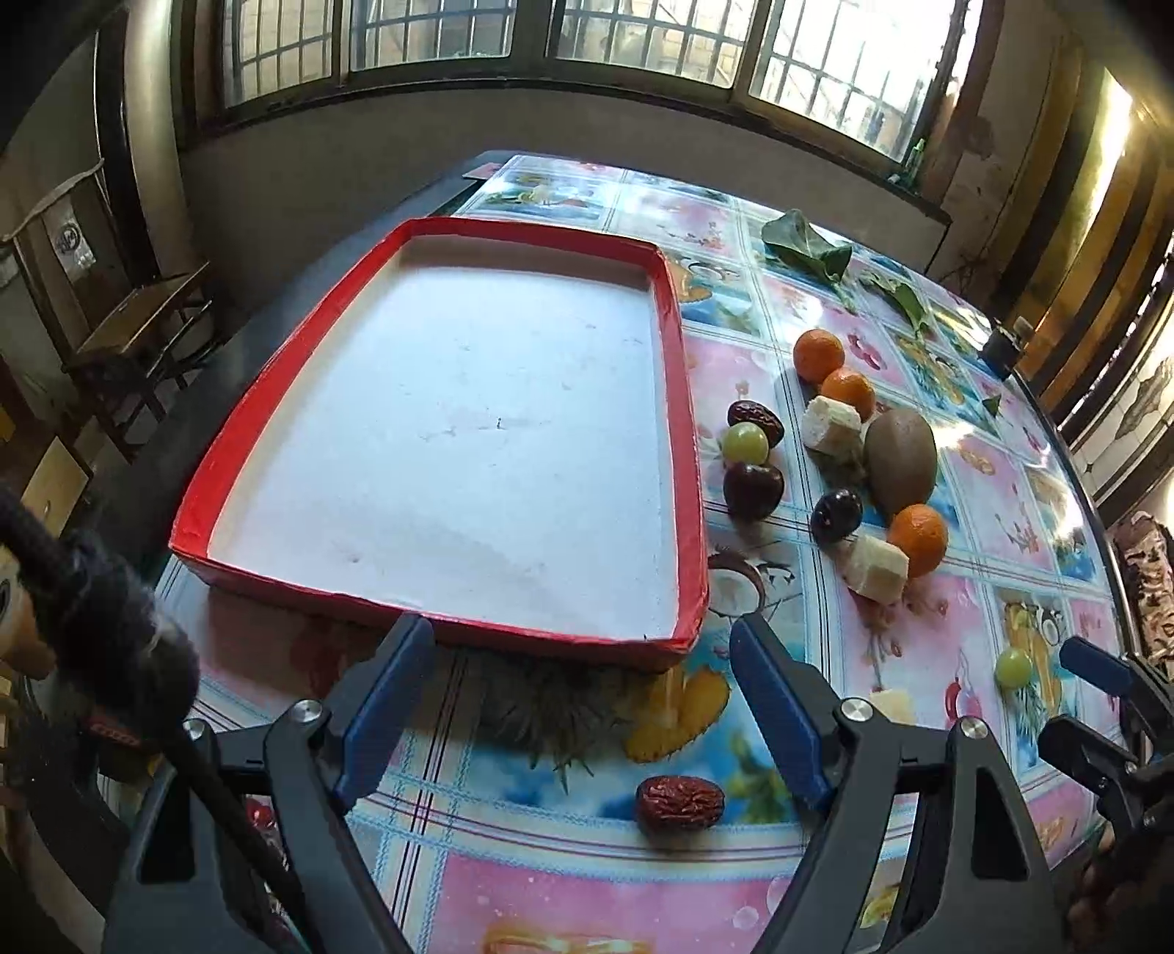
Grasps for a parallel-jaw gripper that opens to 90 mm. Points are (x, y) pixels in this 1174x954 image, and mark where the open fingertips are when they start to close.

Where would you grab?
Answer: [[806, 402], [840, 471]]

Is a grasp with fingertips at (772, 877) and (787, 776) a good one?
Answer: No

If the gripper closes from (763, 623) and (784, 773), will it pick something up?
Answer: No

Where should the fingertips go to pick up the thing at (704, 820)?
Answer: [[670, 859], [679, 747]]

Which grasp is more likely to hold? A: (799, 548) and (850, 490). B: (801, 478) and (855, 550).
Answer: A

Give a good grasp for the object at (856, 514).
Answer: [[791, 519], [868, 525]]

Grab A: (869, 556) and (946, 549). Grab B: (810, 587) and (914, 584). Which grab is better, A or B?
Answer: B

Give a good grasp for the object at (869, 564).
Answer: [[808, 575], [913, 578]]

